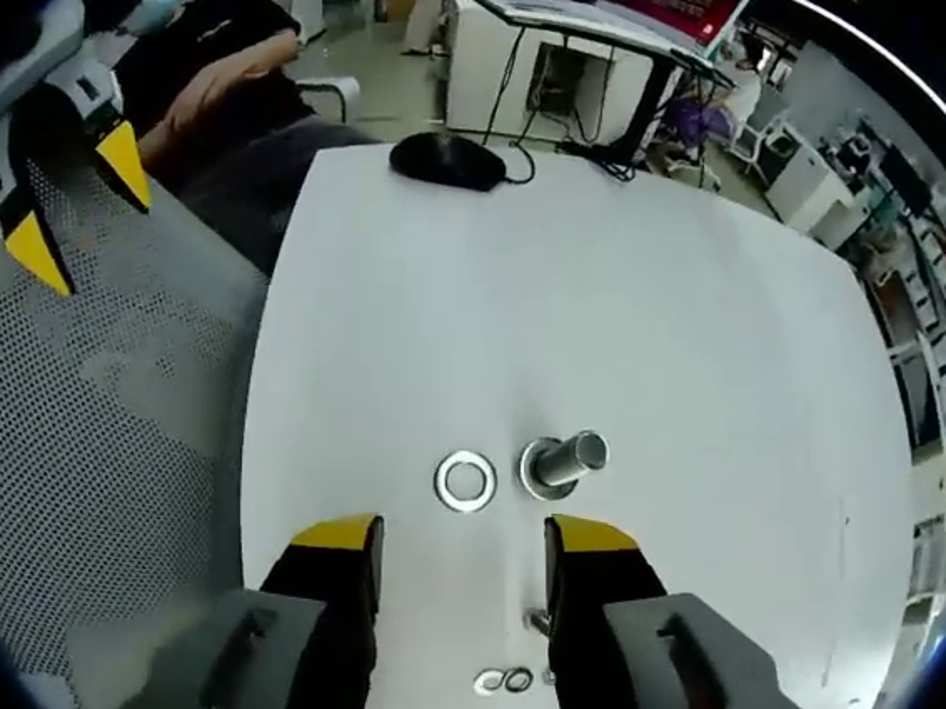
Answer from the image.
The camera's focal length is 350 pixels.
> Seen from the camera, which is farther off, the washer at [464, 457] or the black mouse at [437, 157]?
The black mouse.
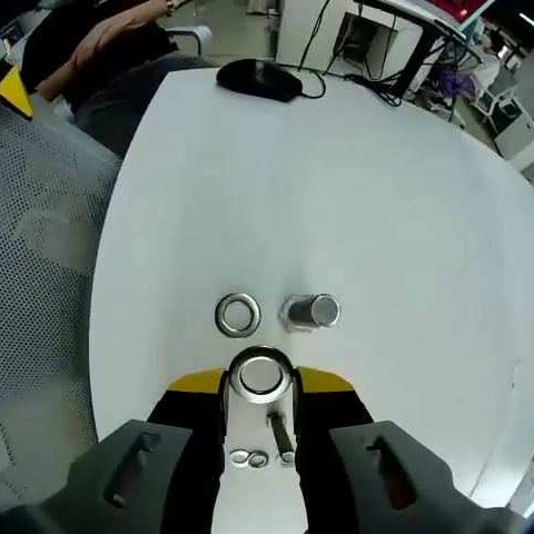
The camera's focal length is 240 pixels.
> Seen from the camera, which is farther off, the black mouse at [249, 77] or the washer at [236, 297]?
The black mouse.
